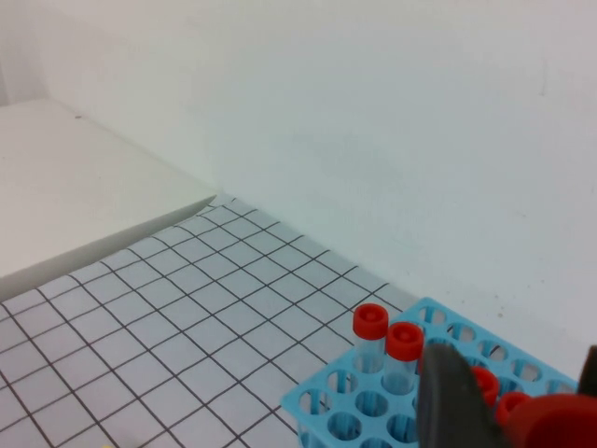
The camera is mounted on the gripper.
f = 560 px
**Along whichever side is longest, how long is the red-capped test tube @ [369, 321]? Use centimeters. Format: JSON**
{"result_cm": 5.4}

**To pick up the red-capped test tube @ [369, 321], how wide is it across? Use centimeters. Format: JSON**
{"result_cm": 2.4}

